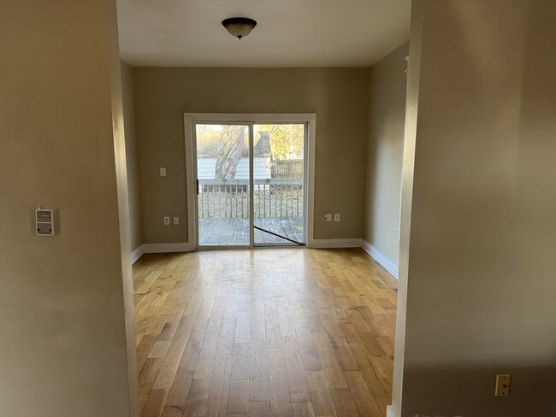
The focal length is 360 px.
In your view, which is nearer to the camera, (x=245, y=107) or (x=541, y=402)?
(x=541, y=402)

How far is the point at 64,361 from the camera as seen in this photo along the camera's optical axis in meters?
1.59

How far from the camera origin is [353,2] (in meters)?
2.78

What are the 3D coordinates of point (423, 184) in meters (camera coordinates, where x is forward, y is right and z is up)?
(1.55, 0.63, 0.10)

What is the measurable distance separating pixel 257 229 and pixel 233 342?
303 cm

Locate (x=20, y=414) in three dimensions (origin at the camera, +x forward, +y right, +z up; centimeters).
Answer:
(162, -116, -93)

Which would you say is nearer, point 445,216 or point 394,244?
point 445,216

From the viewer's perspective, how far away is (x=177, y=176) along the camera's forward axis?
17.0ft

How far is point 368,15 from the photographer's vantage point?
308cm

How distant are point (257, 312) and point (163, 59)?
11.0 feet

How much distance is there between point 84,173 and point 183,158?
377cm

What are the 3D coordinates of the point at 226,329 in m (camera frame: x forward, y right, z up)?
(2.96, -0.42, -0.99)

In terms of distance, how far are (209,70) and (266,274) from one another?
2930 millimetres

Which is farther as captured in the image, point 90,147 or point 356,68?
point 356,68

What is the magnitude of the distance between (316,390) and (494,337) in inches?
41.7

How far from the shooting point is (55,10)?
1.37 meters

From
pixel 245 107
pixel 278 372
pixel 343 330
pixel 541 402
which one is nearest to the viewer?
pixel 541 402

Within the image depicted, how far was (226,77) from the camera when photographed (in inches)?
199

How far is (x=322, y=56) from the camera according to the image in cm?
454

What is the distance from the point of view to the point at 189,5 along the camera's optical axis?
9.32 feet

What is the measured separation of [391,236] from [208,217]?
104 inches

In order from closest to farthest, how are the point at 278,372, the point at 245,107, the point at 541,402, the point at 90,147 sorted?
1. the point at 90,147
2. the point at 541,402
3. the point at 278,372
4. the point at 245,107

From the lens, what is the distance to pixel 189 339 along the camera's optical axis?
2.80m
